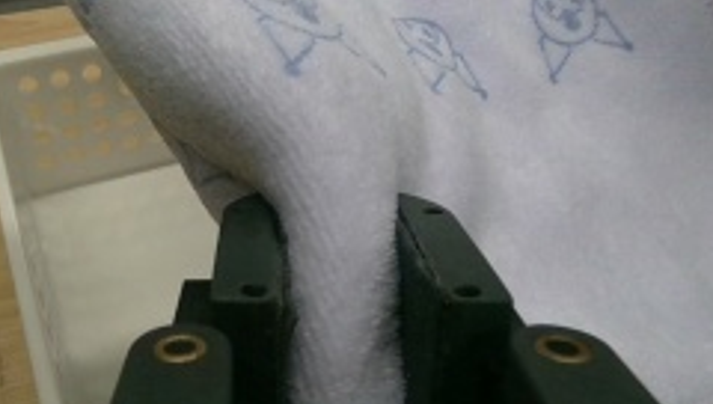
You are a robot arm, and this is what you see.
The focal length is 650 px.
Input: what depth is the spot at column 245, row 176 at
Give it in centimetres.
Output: 9.9 centimetres
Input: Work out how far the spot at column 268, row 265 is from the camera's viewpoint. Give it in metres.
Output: 0.081 metres
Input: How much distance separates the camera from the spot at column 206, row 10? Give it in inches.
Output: 3.5 inches
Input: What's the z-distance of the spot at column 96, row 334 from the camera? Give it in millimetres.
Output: 277 millimetres
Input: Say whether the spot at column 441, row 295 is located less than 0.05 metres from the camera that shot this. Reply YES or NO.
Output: NO
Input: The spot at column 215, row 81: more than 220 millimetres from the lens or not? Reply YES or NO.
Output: NO
